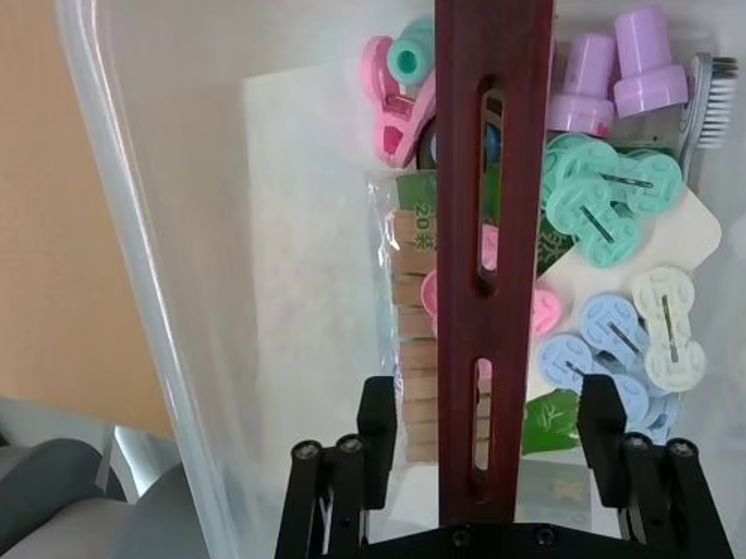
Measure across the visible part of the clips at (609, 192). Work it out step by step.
True size ~ 4.5 cm
Opposite edges: (593, 264), (619, 151)
Apparent size = sqrt((619 - 593)**2 + (264 - 151)**2) = 116 px
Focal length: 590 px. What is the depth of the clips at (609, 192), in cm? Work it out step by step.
Distance from the camera = focal length * true size / apparent size = 590 * 4.5 / 116 = 22.9 cm
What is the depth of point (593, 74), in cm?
22.8
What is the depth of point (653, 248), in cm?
24.7
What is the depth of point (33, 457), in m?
0.525
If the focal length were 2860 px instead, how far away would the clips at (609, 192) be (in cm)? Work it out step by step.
Distance from the camera = focal length * true size / apparent size = 2860 * 4.5 / 116 = 110.9 cm
